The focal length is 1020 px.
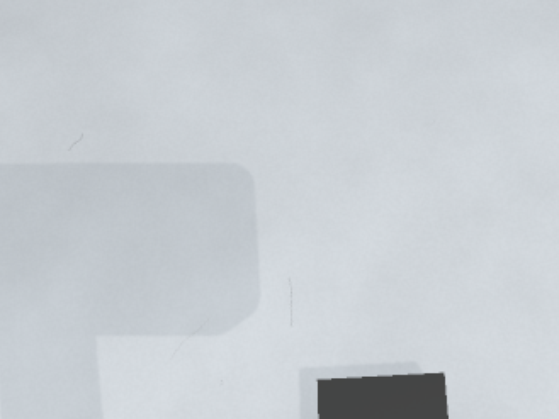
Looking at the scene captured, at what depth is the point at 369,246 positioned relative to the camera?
0.820 feet

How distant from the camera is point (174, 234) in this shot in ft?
0.847

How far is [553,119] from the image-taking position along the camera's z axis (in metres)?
0.257

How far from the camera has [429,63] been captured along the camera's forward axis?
269mm

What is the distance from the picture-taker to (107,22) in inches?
11.35

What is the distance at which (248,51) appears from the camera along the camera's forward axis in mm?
278

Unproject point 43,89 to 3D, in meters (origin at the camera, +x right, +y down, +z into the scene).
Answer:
(-0.065, -0.033, 0.282)

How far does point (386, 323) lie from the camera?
241 millimetres

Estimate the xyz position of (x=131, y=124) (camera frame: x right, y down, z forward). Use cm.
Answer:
(-3.9, -2.3, 27.3)

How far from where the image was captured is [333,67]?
27.2 centimetres

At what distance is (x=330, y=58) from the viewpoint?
0.274 meters
